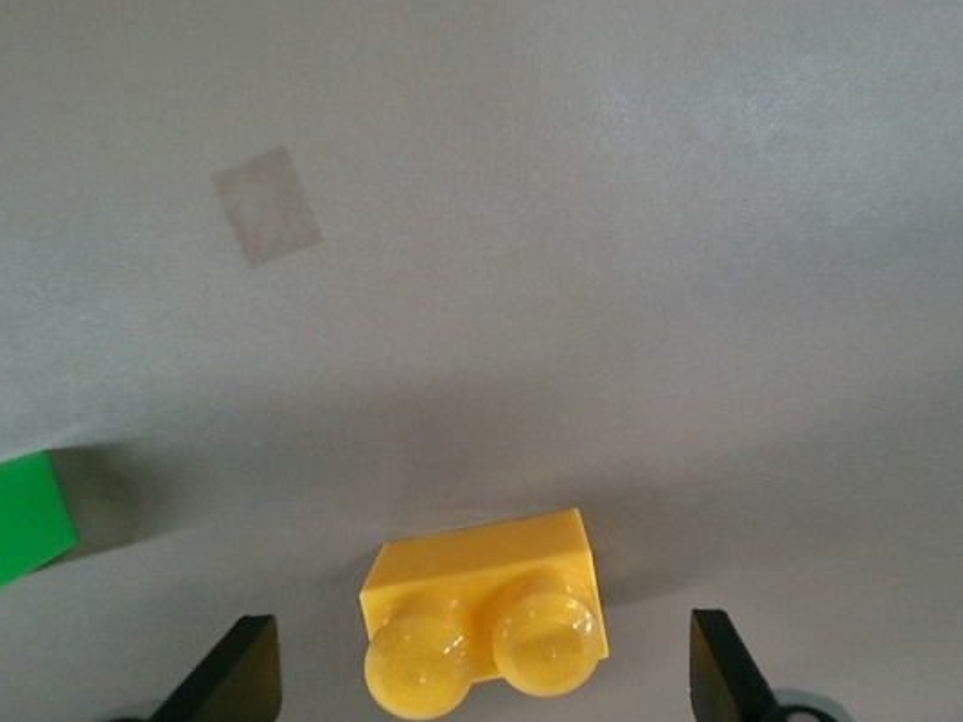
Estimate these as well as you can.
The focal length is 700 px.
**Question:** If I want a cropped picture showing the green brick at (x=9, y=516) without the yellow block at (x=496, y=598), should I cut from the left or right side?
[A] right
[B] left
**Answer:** A

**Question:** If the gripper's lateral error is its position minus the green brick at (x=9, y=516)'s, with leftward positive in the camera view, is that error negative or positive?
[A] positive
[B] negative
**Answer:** B

